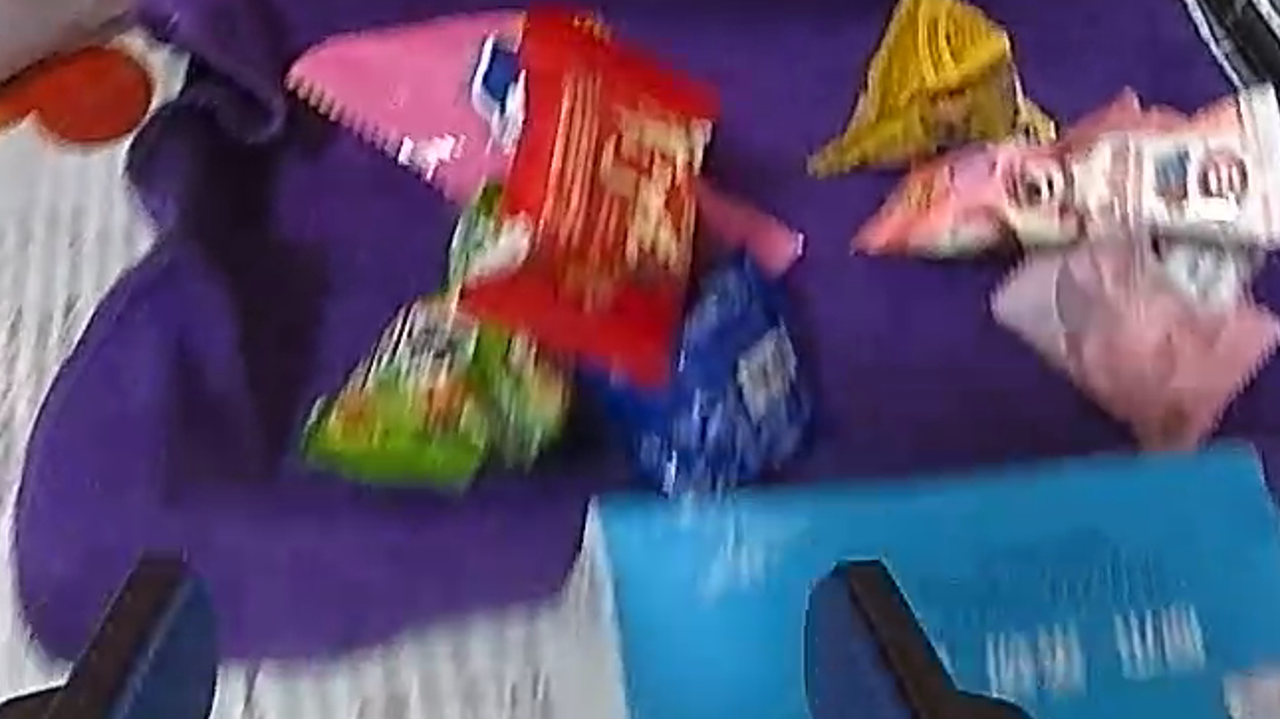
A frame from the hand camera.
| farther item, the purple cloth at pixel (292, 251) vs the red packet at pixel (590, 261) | the purple cloth |
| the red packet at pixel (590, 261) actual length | 68 mm |
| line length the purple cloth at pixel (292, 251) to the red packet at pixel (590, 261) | 108 mm |
